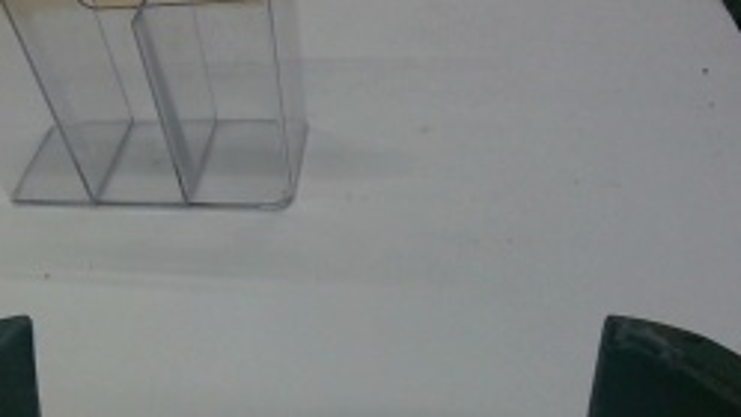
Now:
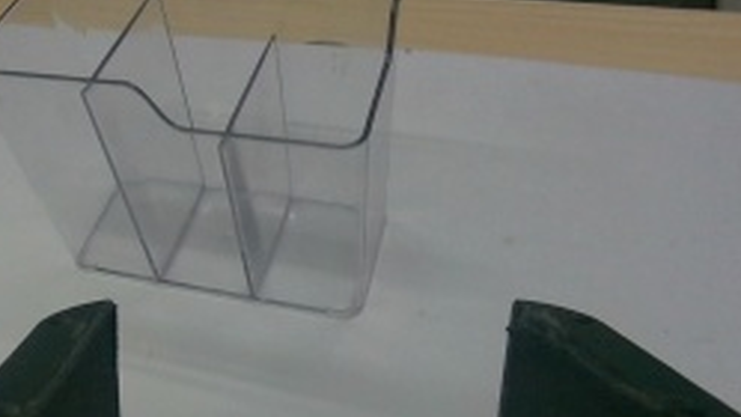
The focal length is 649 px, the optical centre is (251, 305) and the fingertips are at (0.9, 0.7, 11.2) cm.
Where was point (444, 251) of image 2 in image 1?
[367, 146]
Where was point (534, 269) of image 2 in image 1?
[450, 149]
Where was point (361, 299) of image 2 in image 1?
[291, 191]
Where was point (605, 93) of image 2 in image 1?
[496, 7]
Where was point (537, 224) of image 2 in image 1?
[449, 113]
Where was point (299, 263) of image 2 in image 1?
[229, 171]
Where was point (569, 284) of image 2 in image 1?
[485, 157]
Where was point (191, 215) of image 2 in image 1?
[123, 143]
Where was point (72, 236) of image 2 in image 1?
[9, 177]
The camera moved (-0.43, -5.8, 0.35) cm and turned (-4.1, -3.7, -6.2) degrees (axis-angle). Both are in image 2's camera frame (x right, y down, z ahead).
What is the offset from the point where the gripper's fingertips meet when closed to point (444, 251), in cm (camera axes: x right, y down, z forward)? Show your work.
Match in image 1: (367, 146)
Lens distortion: small
Corrected for the turn = (367, 146) rotated by (4.1, 3.7, 6.2) degrees = (433, 109)
Shift in y = 109 - 251 = -142 px
Pixels from centre = 109 - 305 = -196 px
Depth = (focal length * move down - pixels from centre * move ahead) / shift = (649 * (-5.8) - (-196) * 0.35) / (-142) = (-3764.2 - (-68.6)) / (-142) = -3695.6 / (-142) = 26.0 cm
Right of the camera = (x - centre x) * depth / focal length = (444 - 251) * 26.0 / 649 = 7.7 cm
Down from the camera = (y - centre y) * depth / focal length = (251 - 305) * 26.0 / 649 = -2.2 cm
Offset = (right, down, depth) - fingertips = (7.7, -2.2, 26.0) - (0.9, 0.7, 11.2) = (6.8, -2.9, 14.8) cm
Is that point where the fingertips would close? no
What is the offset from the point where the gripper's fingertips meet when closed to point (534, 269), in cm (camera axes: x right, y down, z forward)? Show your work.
Match in image 1: (450, 149)
Lens distortion: small
Corrected for the turn = (450, 149) rotated by (4.1, 3.7, 6.2) degrees = (520, 121)
Shift in y = 121 - 269 = -148 px
Pixels from centre = 121 - 305 = -184 px
Depth = (focal length * move down - pixels from centre * move ahead) / shift = (649 * (-5.8) - (-184) * 0.35) / (-148) = (-3764.2 - (-64.4)) / (-148) = -3699.8 / (-148) = 25.0 cm
Right of the camera = (x - centre x) * depth / focal length = (534 - 251) * 25.0 / 649 = 10.9 cm
Down from the camera = (y - centre y) * depth / focal length = (269 - 305) * 25.0 / 649 = -1.4 cm
Offset = (right, down, depth) - fingertips = (10.9, -1.4, 25.0) - (0.9, 0.7, 11.2) = (10.0, -2.1, 13.8) cm
Is that point where the fingertips would close? no
